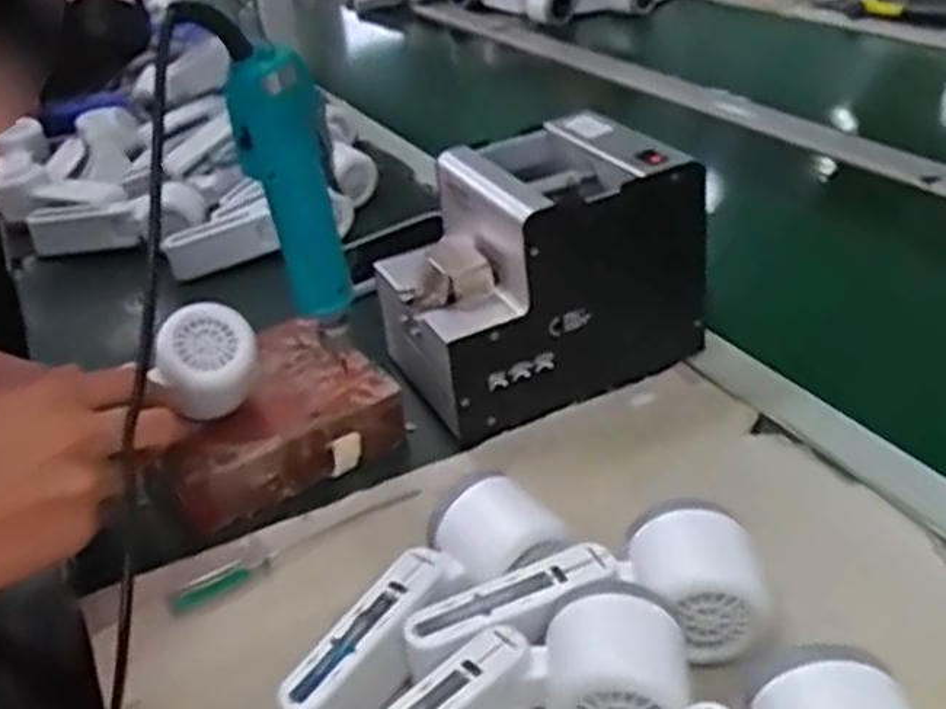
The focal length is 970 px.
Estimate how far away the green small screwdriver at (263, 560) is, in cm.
53.7
